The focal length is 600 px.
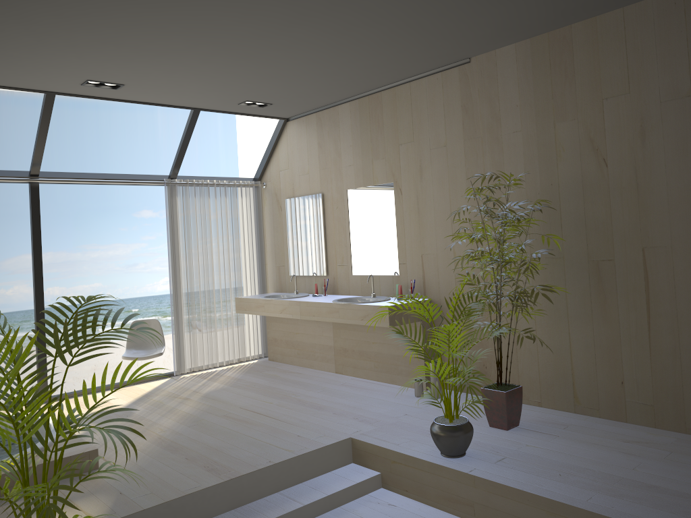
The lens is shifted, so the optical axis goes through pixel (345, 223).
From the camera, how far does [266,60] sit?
4.61 metres

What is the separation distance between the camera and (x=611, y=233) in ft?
13.2

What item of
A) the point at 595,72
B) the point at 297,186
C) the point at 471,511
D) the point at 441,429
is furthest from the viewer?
the point at 297,186

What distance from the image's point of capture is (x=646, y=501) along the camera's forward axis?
284 centimetres

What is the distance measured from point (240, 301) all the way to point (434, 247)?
2487 mm

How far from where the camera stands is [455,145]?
5.00 meters

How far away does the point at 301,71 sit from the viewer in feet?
16.3

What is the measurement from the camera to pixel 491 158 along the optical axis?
4736 mm

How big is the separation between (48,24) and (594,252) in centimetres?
384

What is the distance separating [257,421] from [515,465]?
199 centimetres

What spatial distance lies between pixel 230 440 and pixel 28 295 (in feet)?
41.5

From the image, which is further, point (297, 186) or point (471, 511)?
point (297, 186)

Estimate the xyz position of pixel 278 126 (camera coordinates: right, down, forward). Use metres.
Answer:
(-0.77, -1.11, 6.83)

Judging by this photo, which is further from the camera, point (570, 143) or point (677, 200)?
point (570, 143)

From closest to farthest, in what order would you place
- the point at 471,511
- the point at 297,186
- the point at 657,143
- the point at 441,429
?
the point at 471,511 → the point at 441,429 → the point at 657,143 → the point at 297,186

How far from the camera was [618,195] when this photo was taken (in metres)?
3.99

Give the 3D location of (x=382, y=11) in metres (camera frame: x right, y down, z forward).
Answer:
(0.23, -1.33, 3.76)

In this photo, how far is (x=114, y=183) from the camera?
596 cm

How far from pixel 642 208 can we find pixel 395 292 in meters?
2.36

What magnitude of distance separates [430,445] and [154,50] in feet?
10.7

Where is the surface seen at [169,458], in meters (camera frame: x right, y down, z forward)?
(-1.13, 1.51, 3.82)

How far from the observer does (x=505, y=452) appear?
11.8 feet

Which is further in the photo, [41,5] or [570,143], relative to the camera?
[570,143]
